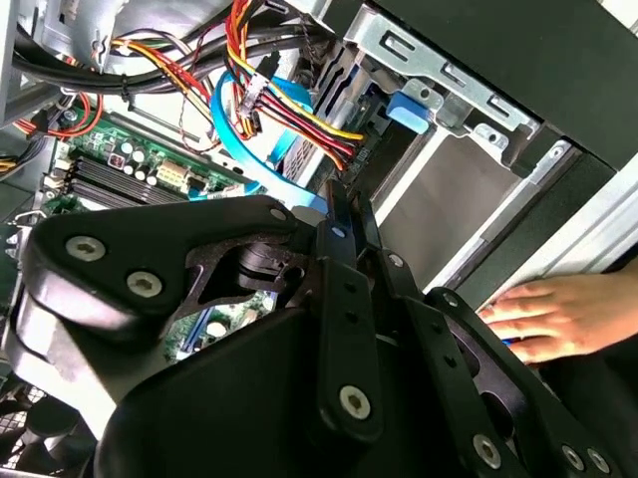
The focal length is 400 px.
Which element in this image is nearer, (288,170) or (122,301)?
(122,301)

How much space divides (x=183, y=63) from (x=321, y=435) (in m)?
0.23

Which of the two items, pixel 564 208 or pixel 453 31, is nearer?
pixel 453 31

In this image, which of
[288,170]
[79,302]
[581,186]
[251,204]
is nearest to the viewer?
[79,302]

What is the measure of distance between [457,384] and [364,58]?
14.6cm

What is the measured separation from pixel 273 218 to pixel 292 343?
3.9cm

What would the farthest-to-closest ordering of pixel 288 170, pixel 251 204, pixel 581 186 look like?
pixel 288 170 → pixel 581 186 → pixel 251 204

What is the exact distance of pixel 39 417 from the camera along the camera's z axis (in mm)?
315

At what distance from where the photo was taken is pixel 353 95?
0.544 ft

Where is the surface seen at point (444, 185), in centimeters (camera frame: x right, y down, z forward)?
(8.2, -3.3, 25.6)

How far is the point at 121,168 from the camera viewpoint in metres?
0.30

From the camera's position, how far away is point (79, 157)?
292 millimetres

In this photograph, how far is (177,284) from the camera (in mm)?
73

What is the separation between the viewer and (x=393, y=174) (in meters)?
0.17

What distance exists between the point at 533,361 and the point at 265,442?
17.27 inches

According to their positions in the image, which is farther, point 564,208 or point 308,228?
point 564,208

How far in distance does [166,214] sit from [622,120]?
0.530ft

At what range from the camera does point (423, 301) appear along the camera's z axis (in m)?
0.12

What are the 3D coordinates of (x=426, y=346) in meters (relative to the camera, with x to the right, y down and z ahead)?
(0.024, 0.024, 0.086)

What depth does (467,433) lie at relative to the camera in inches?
2.67

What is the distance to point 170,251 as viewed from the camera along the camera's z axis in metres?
0.08

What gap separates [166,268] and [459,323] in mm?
81

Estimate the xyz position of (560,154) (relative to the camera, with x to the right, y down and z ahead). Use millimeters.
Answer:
(97, -33, 156)
